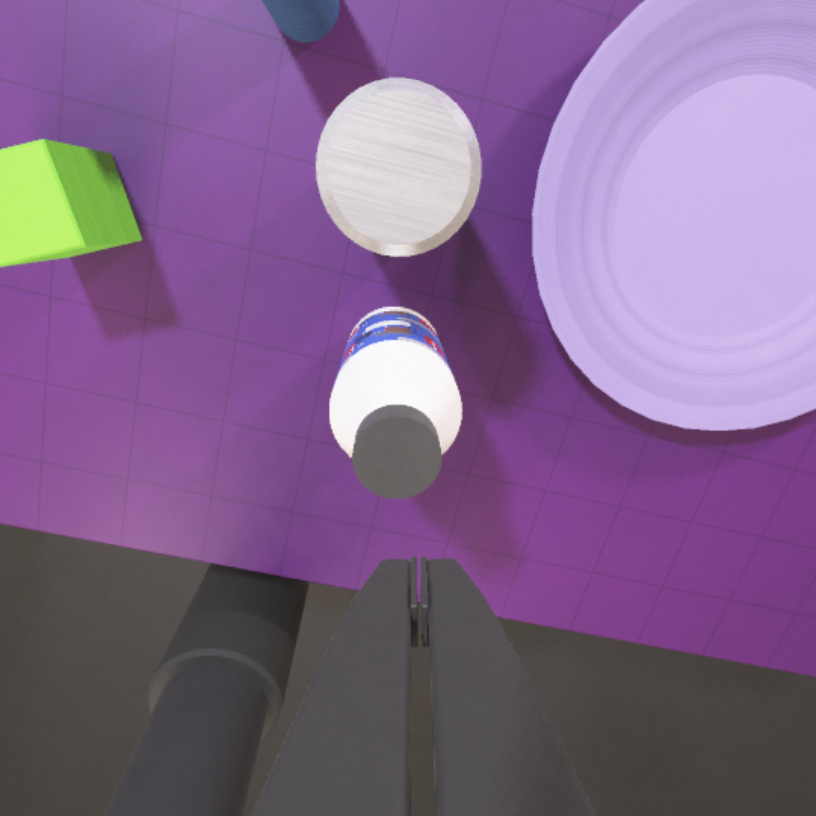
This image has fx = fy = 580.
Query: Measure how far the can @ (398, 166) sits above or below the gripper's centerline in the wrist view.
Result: From the hand camera's perspective, the can @ (398, 166) is offset from the gripper centerline by 87 millimeters up.
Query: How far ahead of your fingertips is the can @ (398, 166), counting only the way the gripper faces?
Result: In the gripper's forward direction, the gap from the tips to the can @ (398, 166) measures 90 millimeters.
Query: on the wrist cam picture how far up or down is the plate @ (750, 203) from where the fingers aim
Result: In the wrist view, the vertical jog that puts the tool tip in line with the plate is 81 millimeters up.
